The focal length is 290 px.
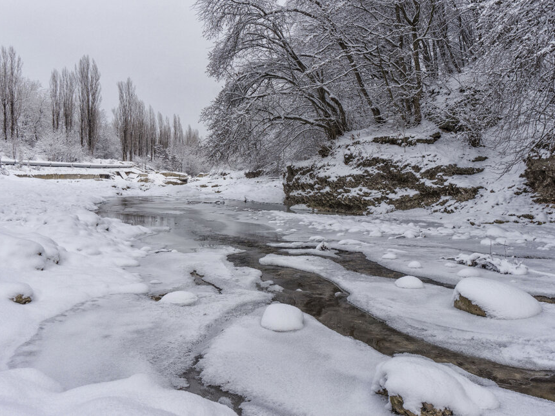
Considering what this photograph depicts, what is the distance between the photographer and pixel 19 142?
92.1ft

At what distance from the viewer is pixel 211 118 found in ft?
31.2

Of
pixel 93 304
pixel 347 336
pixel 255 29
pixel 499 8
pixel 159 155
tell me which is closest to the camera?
pixel 347 336

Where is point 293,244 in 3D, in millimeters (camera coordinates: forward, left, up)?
(4475, -242, -549)

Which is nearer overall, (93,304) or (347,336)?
(347,336)

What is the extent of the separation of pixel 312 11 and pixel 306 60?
1947mm

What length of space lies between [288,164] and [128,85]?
113 ft

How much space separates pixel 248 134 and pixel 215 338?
8454mm

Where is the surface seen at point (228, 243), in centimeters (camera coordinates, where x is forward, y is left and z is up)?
(474, 78, -57)

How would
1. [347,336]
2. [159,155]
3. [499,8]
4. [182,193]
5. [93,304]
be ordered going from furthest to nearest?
1. [159,155]
2. [182,193]
3. [499,8]
4. [93,304]
5. [347,336]

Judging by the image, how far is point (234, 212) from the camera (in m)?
9.64

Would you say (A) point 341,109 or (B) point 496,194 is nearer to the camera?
(B) point 496,194

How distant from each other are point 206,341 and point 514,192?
692 cm

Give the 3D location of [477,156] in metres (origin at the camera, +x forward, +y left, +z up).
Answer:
(7.24, -4.96, 1.28)

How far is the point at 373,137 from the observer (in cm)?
882

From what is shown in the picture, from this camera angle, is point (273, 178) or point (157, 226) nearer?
point (157, 226)

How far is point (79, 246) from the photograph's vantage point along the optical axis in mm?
3508

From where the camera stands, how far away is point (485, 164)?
7071 mm

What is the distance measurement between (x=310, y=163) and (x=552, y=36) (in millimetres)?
7068

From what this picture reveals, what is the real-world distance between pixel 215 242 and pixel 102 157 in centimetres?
4100

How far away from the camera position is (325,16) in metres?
7.84

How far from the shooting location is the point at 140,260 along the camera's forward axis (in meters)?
3.53

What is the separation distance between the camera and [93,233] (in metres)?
4.08
